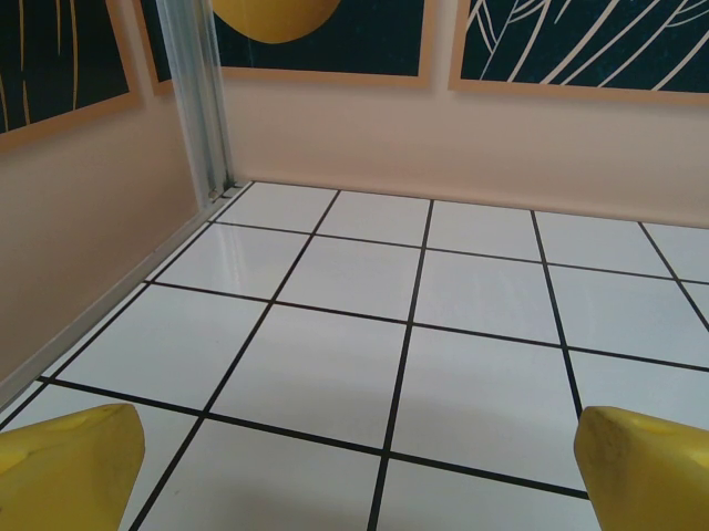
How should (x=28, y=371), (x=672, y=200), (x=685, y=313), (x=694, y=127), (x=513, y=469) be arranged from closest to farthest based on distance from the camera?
1. (x=513, y=469)
2. (x=28, y=371)
3. (x=685, y=313)
4. (x=694, y=127)
5. (x=672, y=200)

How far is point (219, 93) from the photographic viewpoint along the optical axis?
491mm

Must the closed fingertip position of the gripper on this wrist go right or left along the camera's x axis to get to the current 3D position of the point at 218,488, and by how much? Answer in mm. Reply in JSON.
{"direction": "left", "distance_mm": 63}

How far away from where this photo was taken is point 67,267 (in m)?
0.341

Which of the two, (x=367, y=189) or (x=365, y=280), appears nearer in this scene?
(x=365, y=280)

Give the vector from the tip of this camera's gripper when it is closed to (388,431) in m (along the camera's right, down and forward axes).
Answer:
(0.017, 0.051, 0.134)

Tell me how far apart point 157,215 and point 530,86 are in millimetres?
392

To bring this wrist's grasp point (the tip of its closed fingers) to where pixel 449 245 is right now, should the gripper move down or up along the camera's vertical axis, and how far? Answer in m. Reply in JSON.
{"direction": "up", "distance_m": 0.054}

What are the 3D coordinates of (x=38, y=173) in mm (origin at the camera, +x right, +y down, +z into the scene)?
(-228, -69, 315)

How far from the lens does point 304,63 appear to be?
18.02 inches

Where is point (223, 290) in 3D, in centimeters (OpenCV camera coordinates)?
(-9.7, 1.7, 32.8)

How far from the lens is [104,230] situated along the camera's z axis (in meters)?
0.379

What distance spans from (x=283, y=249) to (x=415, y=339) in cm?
15.0

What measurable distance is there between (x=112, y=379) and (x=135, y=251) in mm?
193

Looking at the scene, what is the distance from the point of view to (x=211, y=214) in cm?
43.6

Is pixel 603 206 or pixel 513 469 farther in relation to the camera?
pixel 603 206

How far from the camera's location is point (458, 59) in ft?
1.391

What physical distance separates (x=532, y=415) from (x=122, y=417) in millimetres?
213

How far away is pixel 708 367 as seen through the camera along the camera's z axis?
0.265 m

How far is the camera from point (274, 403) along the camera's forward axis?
242mm

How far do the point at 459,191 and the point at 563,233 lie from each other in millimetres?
133

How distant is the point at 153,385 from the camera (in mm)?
252

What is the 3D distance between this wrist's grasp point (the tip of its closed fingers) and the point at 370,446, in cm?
13.9

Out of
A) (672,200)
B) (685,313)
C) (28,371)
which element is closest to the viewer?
(28,371)

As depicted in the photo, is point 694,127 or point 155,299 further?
point 694,127

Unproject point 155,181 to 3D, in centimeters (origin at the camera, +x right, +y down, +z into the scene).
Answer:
(-20.1, -8.8, 44.6)

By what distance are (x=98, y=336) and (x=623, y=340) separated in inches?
13.56
